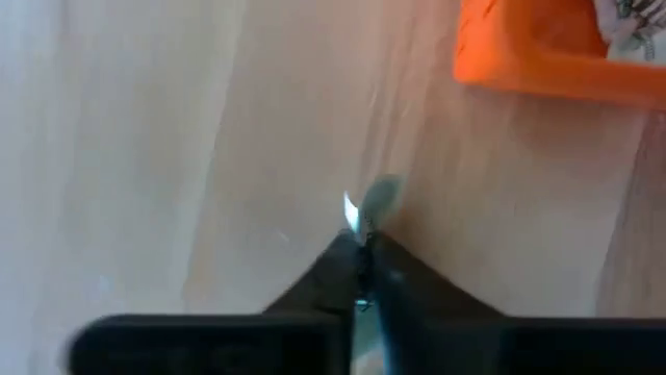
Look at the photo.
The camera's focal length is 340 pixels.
Please report the left/right offset of the orange bin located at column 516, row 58 from the gripper. (Unit: centimetres) Digits only. Count left as positive. Answer: -3.0
I'd like the distance from the camera to the orange bin. (Unit: centimetres) Digits only. Answer: 7.4
Is it an upward or downward move in the gripper's image to point at the orange bin? Answer: up
